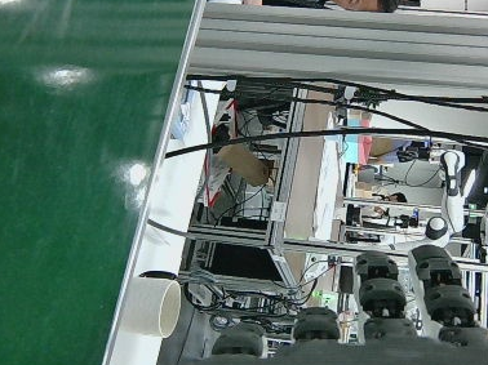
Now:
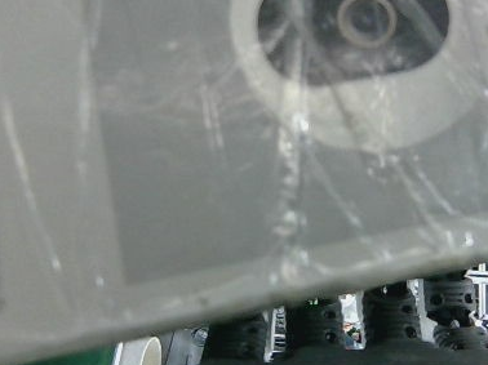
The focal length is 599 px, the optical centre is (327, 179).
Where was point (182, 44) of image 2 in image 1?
out of view
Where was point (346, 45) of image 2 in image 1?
out of view
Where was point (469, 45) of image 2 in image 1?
out of view
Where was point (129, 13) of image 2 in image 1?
out of view
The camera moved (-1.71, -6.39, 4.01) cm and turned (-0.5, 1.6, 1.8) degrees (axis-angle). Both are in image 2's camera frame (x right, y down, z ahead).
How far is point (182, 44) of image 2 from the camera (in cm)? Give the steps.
Same point in image 1: out of view, so can't triangulate
Depth by eye ≈ 9.6 cm
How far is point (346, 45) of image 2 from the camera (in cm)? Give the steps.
Same point in image 1: out of view, so can't triangulate
Depth by eye ≈ 10.1 cm
